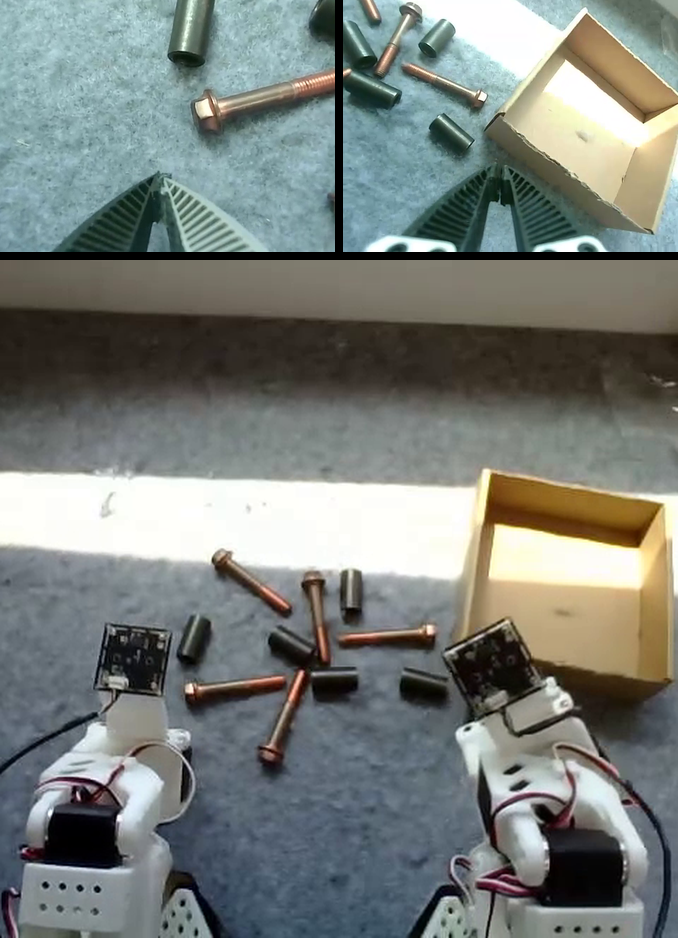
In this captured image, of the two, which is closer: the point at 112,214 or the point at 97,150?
the point at 112,214

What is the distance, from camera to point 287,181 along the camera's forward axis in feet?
0.440

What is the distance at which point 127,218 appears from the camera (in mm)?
98

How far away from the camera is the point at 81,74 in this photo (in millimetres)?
150

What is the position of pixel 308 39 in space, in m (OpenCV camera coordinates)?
(0.068, -0.042, 0.143)

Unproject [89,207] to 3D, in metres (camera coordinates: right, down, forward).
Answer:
(-0.036, 0.038, 0.139)

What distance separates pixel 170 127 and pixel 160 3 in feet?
0.207

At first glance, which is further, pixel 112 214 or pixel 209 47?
pixel 209 47

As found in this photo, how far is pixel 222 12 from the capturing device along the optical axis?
0.149 m

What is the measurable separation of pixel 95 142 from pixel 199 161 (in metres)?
0.050

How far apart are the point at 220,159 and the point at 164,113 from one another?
3.4 centimetres

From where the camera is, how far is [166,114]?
143mm

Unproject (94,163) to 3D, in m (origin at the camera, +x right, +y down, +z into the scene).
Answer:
(-0.034, 0.018, 0.142)

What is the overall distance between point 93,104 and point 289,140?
0.309ft

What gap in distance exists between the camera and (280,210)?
5.22 inches

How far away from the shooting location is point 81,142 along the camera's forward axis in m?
0.144

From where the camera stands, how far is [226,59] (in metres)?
0.145

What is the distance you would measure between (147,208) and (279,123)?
74 millimetres

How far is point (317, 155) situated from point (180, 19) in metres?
0.088
